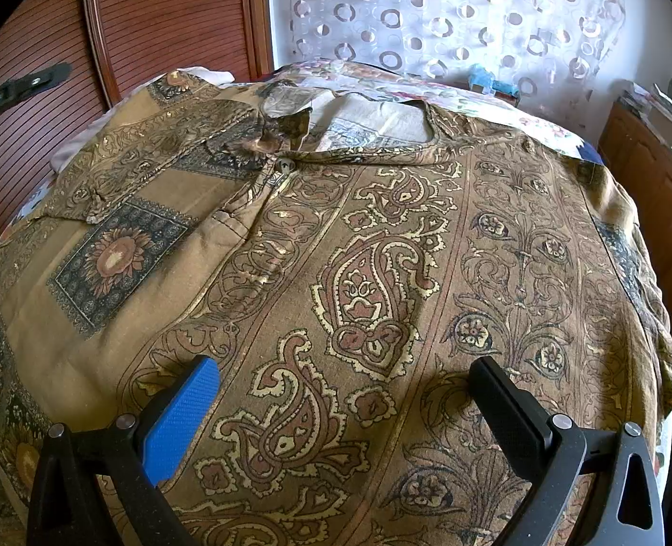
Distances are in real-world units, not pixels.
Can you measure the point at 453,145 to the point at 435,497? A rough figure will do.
about 23 cm
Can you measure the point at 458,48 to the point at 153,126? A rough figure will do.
about 184 cm
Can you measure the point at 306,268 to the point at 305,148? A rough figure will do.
about 10 cm
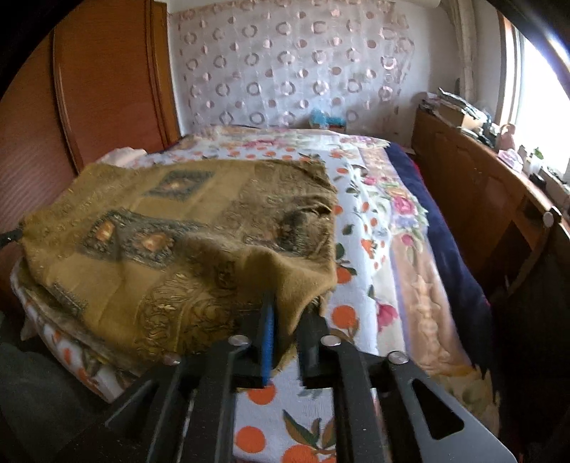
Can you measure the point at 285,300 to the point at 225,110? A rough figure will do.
about 223 cm
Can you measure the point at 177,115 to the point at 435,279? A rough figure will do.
about 243 cm
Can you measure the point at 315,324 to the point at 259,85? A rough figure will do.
about 212 cm
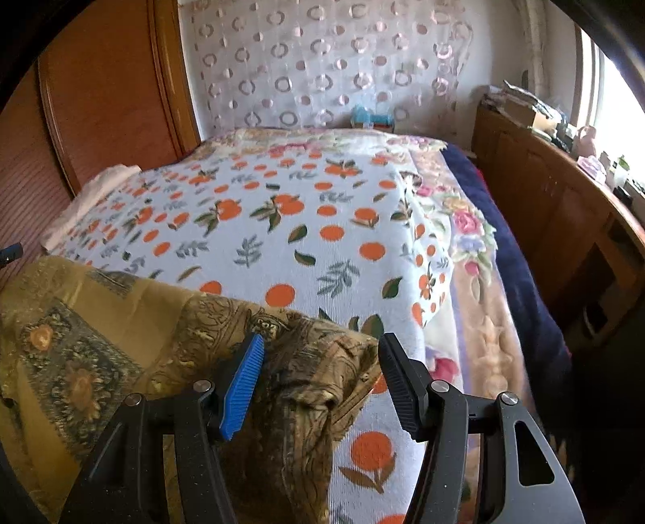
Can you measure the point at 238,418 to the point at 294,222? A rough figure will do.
about 19 cm
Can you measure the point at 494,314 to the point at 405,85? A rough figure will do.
about 174 cm
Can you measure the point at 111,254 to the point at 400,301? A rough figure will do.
about 32 cm
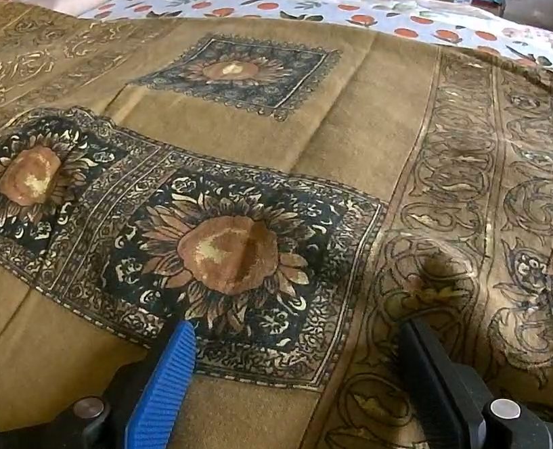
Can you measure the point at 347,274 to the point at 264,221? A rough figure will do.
about 3 cm
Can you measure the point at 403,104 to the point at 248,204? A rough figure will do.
about 11 cm
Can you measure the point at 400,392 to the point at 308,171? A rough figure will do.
about 9 cm
